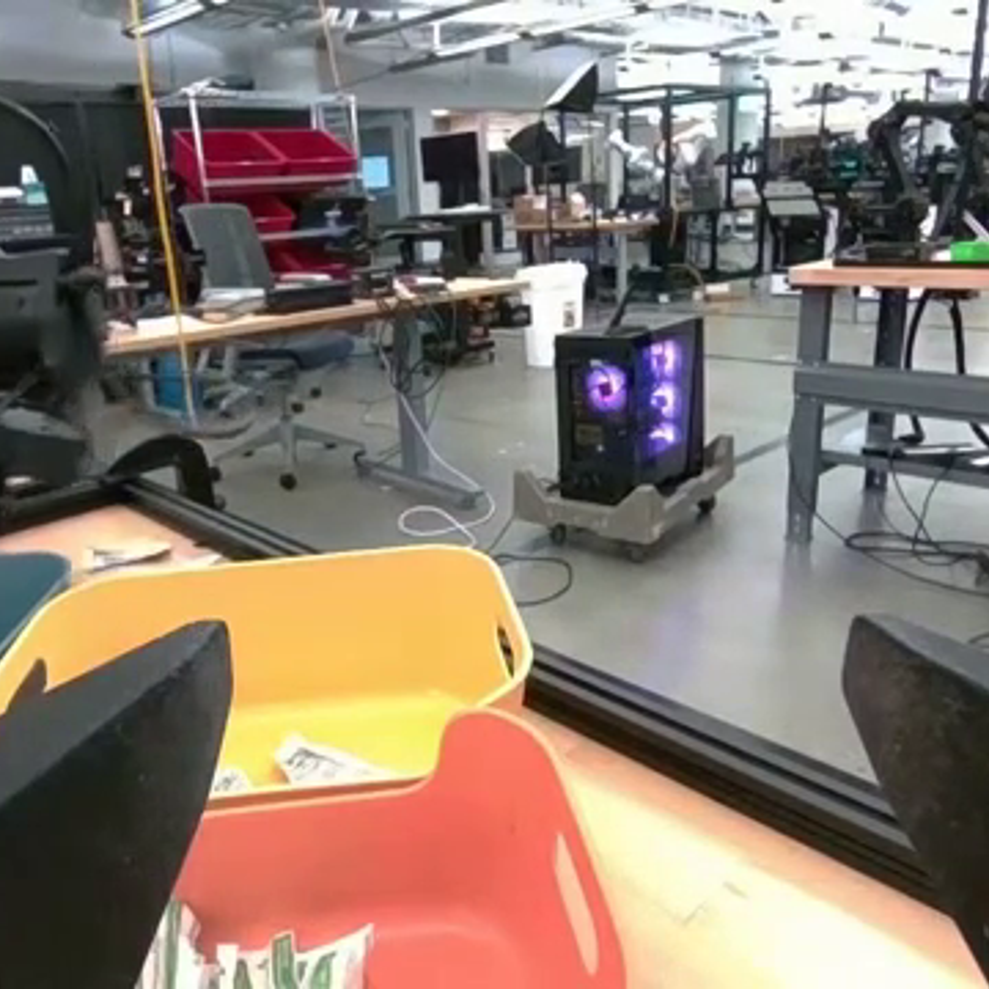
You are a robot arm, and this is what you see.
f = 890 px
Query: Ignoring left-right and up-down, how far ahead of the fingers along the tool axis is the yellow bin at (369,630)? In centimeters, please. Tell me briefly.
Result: It's 29.4 cm.
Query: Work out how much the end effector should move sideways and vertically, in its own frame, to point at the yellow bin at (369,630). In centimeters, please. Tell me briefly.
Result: Move the gripper 5.0 cm left and 16.2 cm down.
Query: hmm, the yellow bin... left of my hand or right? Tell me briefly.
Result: Left, as far as I can tell.
